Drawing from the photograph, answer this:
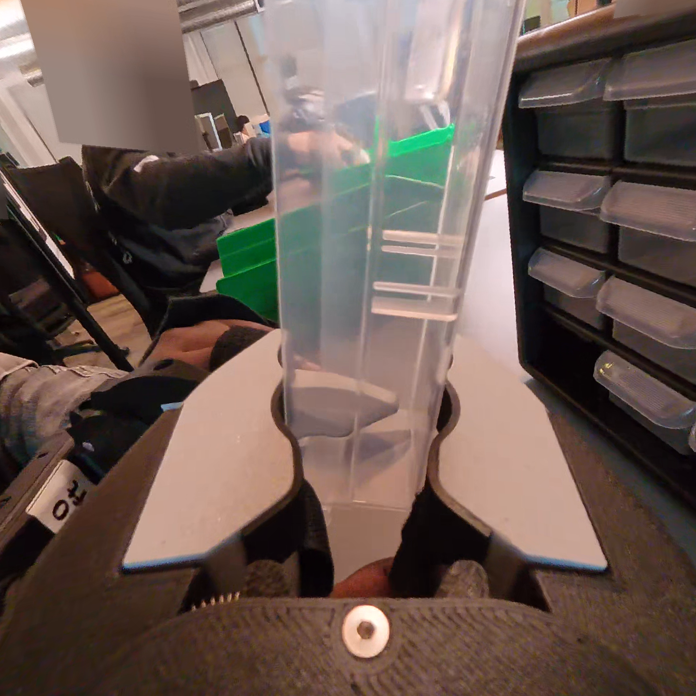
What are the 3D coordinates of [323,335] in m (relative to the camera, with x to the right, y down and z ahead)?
(-0.005, -0.003, 0.087)

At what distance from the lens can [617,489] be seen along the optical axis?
71 mm

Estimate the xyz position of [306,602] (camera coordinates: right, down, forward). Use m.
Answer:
(-0.006, 0.034, 0.051)

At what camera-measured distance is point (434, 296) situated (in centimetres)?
8.1

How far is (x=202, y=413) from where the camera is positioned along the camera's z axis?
91 millimetres

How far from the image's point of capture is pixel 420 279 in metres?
0.08

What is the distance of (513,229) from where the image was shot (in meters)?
0.25

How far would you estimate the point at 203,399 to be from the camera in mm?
96

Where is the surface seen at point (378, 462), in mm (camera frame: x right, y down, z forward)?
(8, 31, 103)

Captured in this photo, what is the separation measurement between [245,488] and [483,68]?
82 millimetres

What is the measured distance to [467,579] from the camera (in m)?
0.06

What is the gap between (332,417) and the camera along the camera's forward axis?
0.318 feet

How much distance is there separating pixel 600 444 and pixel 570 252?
121 mm

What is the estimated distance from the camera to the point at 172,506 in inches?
2.76

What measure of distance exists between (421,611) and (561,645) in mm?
17
